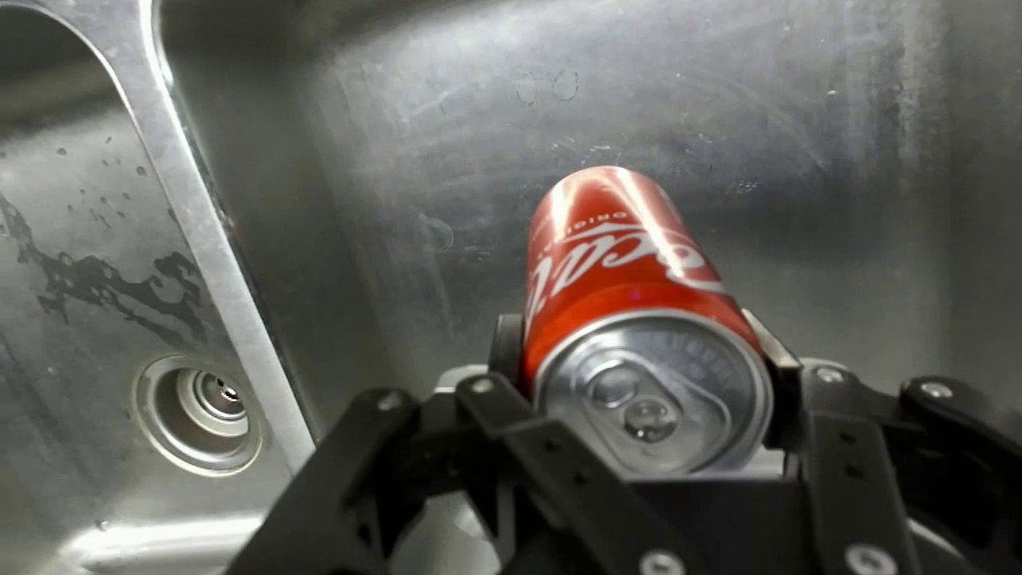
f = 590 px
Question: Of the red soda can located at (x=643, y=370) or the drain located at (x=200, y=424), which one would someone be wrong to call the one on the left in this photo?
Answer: the red soda can

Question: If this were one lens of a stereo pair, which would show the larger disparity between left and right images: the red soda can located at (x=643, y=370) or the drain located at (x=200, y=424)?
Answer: the red soda can

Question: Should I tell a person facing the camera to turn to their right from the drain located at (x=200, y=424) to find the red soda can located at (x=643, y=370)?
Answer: no

